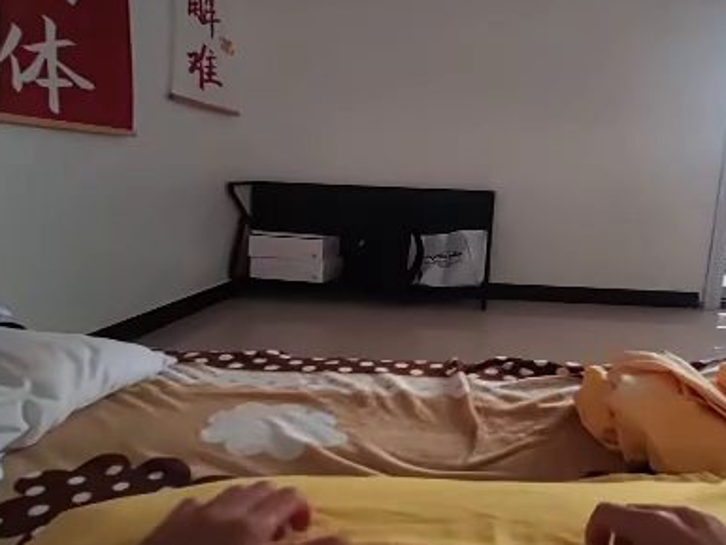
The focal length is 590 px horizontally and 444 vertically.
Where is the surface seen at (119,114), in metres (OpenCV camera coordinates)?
(-0.736, -0.667, 1.984)

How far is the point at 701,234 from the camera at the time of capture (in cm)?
248.5

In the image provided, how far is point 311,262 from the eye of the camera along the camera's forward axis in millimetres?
2638

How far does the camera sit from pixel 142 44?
2.04 meters

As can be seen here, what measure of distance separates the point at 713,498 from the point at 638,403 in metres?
0.22

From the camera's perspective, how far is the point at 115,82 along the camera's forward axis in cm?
195.1

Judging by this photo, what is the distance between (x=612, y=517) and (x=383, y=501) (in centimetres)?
18.4

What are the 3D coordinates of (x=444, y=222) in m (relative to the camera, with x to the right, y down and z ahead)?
(0.381, -0.305, 2.606)

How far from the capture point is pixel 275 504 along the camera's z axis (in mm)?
370

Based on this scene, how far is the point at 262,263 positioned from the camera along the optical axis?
2.80 meters

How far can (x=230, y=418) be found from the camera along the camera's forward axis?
0.90m

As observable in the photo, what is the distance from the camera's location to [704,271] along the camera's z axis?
2.58 metres

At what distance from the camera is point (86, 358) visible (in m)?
0.99

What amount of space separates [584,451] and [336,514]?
17.58 inches

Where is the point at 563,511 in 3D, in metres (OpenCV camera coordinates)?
(0.148, 0.231, 0.426)
